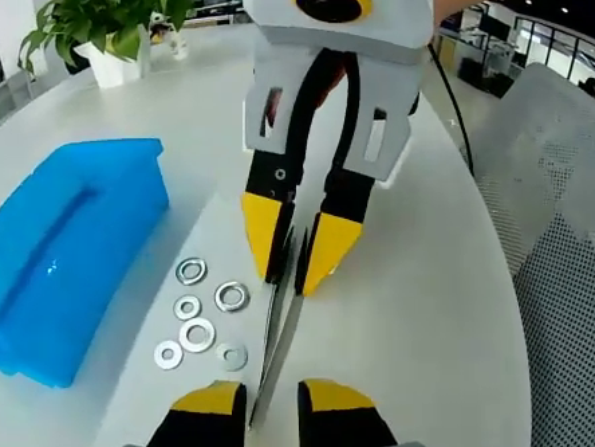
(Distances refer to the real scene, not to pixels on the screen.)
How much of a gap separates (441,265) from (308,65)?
14.5 centimetres

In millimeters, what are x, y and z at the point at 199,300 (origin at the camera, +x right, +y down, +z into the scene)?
(-54, 42, 145)

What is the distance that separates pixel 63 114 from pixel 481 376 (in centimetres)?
70.4

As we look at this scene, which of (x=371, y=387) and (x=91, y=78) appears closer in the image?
(x=371, y=387)

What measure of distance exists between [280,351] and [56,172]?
0.228m

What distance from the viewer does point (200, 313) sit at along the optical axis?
139mm

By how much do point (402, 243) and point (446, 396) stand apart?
103mm

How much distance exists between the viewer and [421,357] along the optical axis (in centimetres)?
12.7

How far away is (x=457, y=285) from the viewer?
0.160 m

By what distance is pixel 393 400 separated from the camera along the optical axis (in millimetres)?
111

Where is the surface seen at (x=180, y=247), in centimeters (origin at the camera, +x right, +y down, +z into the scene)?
(-7.5, 1.5, 17.0)

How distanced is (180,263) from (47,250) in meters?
0.125

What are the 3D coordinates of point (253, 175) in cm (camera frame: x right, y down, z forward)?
(-2.1, -2.4, 13.6)

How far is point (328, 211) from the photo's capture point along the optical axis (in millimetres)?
130

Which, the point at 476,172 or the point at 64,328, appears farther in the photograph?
the point at 476,172

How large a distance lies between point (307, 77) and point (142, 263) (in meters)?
0.145

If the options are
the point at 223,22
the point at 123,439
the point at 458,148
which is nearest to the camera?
the point at 123,439

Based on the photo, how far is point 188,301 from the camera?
14.3cm

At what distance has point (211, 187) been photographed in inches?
8.42

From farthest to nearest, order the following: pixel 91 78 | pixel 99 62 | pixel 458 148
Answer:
pixel 91 78, pixel 99 62, pixel 458 148

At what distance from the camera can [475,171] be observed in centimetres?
27.0

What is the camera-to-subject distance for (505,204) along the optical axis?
22.0 cm

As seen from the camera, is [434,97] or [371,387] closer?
[371,387]
